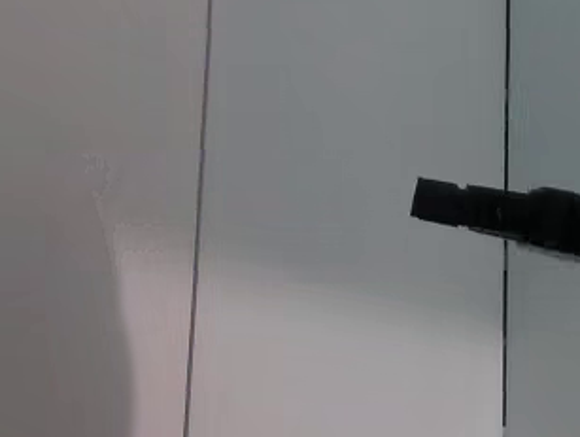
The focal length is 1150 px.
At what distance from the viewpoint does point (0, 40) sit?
1.894 ft

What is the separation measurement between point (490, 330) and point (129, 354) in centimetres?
41.1

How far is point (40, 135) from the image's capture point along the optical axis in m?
0.59

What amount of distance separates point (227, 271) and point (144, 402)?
0.10 metres

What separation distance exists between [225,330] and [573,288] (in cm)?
37.9

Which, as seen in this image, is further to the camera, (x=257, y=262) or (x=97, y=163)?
(x=257, y=262)

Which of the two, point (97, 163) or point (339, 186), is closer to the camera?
point (97, 163)

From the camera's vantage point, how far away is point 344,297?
78.4cm

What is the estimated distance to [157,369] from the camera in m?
0.64

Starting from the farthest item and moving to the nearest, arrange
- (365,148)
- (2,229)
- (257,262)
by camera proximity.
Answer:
(365,148)
(257,262)
(2,229)

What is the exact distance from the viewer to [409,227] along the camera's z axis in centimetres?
85.9

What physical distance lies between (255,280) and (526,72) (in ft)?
1.36

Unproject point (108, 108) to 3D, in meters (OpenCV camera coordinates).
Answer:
(-0.096, -0.058, 0.627)

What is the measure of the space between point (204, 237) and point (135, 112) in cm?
8.5

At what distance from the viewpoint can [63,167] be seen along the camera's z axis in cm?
60.0

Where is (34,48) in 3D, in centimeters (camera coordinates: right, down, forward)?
(-12.6, -8.5, 59.3)

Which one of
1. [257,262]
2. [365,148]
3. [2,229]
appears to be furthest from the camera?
[365,148]

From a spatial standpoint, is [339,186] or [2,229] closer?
[2,229]

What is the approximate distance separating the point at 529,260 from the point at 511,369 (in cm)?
9.6

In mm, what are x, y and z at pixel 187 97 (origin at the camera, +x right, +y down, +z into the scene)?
(-59, -70, 678)

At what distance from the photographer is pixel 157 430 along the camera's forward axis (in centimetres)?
63.4

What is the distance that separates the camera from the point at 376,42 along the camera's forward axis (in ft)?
2.77

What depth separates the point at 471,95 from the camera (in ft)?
3.14
